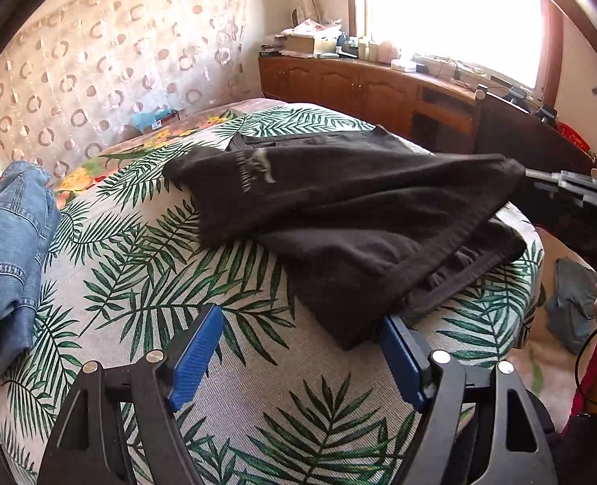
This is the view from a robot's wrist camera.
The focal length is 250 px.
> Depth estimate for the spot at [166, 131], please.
42.2 in
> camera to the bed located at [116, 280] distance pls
6.5 in
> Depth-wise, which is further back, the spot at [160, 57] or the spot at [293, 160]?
The spot at [160, 57]
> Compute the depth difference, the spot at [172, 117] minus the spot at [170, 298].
51.4 in
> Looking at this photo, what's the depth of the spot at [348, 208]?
6.8 in
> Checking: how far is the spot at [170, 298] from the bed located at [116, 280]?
2.5 in
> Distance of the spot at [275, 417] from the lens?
4.1 in
